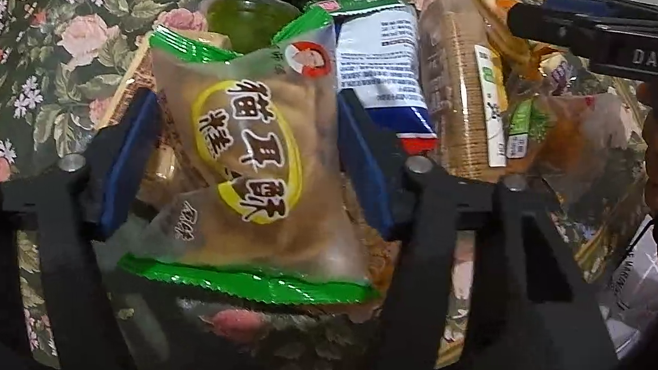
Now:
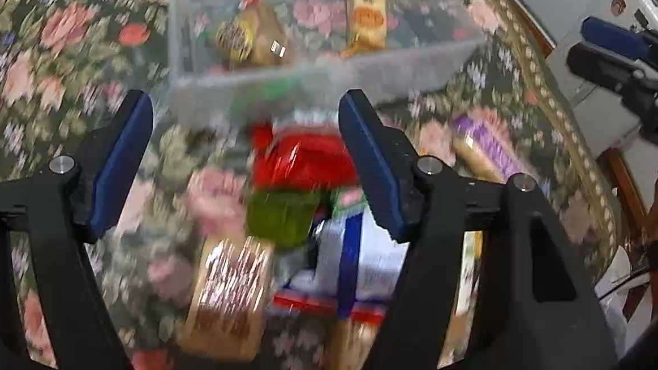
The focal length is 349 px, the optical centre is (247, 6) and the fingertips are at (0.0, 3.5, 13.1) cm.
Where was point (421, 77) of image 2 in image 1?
out of view
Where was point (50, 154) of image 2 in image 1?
[26, 15]
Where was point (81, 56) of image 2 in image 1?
out of view
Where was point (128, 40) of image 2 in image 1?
out of view
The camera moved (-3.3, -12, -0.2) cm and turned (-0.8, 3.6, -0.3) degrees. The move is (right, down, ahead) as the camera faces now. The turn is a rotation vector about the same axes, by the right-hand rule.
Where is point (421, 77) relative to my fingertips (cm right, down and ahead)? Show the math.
Same point in image 1: out of view, so can't triangulate
Depth by eye ≈ 26.2 cm
Right of the camera ≈ 14.6 cm
Down from the camera ≈ 6.0 cm
Offset = (right, down, depth) - fingertips = (14.6, 6.0, 26.2) - (0.0, 3.5, 13.1) = (14.6, 2.5, 13.1) cm
Between the fingers? no
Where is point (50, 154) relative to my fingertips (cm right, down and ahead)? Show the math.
Same point in image 1: (26, 15)
Lens distortion: too large to triangulate
Depth by eye ≈ 22.9 cm
Right of the camera ≈ -15.9 cm
Down from the camera ≈ 12.0 cm
Offset = (right, down, depth) - fingertips = (-15.9, 12.0, 22.9) - (0.0, 3.5, 13.1) = (-15.9, 8.5, 9.8) cm
Between the fingers? no
